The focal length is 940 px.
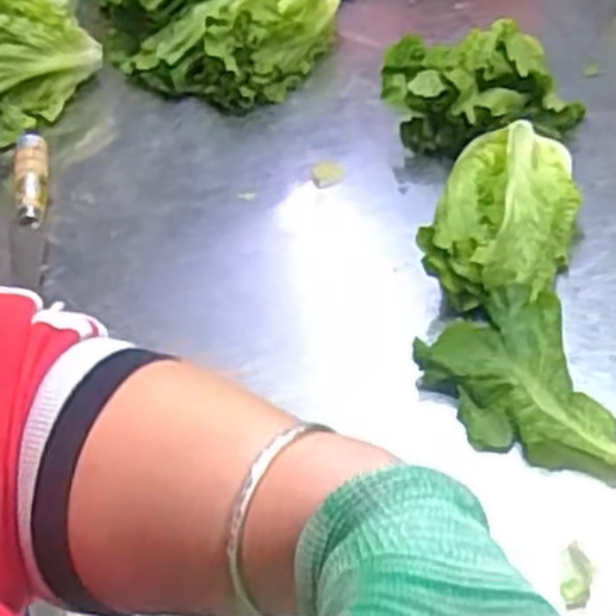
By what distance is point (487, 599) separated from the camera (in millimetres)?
218

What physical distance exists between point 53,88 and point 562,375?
51.2cm

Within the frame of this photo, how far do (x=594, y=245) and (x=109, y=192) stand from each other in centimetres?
38.6

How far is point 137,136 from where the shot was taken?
0.828m

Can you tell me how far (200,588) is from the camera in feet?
1.020

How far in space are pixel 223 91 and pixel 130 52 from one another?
0.427 ft

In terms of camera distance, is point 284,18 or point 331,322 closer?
point 331,322

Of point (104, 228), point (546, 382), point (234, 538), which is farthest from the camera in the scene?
point (104, 228)

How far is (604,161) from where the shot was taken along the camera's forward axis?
75.6 centimetres

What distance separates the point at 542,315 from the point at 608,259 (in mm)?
97

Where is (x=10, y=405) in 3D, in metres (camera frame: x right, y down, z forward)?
(-0.098, 0.032, 0.318)

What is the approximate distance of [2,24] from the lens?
0.832 m

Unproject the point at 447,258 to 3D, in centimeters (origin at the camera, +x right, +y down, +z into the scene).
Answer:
(9.3, -3.3, 62.1)

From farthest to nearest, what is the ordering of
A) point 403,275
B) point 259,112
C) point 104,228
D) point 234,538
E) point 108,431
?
point 259,112
point 104,228
point 403,275
point 108,431
point 234,538

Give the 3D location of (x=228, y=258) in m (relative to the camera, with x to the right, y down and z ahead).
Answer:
(-0.060, -0.038, 0.719)

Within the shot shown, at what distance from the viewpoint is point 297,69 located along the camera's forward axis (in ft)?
2.798

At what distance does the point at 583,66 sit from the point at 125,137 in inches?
16.16

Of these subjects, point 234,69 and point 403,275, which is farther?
point 234,69

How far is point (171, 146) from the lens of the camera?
2.643ft

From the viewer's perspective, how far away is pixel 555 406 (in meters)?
0.565

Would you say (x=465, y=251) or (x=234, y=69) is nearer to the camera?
(x=465, y=251)

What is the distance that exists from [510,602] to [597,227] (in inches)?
20.68

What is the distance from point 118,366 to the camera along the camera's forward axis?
334 millimetres
